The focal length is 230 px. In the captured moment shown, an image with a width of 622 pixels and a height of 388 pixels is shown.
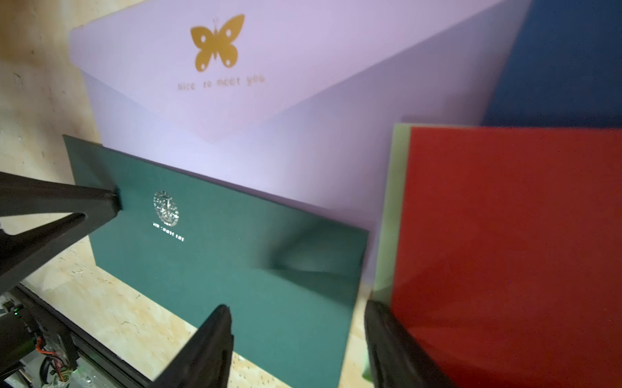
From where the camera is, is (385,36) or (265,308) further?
(265,308)

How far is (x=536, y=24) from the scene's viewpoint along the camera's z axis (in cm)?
5.7

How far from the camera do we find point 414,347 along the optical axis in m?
0.073

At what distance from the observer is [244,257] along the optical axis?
12.2 centimetres

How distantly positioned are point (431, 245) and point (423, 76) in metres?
0.050

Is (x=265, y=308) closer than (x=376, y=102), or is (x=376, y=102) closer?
(x=376, y=102)

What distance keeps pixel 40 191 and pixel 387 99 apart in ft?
0.610

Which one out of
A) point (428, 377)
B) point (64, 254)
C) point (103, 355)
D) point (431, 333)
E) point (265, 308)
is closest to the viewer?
point (428, 377)

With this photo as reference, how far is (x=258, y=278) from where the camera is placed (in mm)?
122

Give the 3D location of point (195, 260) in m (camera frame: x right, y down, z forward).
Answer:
(-0.072, 0.038, 0.139)

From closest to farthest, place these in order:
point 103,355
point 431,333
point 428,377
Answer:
point 428,377 < point 431,333 < point 103,355

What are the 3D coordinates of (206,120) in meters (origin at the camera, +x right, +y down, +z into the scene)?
(-0.049, -0.032, 0.104)

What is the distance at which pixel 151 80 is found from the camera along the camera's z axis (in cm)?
11.0

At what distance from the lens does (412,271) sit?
84mm

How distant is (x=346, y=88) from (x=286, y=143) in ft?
0.100

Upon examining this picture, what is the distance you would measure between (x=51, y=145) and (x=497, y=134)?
0.280 metres

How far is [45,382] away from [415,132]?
0.569m

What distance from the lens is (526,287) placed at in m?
0.072

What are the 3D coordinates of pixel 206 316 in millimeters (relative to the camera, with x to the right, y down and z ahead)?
(-70, 76, 153)

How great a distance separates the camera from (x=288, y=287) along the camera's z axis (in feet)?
0.379

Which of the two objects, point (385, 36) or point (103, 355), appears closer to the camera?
point (385, 36)

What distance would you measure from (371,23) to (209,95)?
0.235 ft

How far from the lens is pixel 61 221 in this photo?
5.48 inches
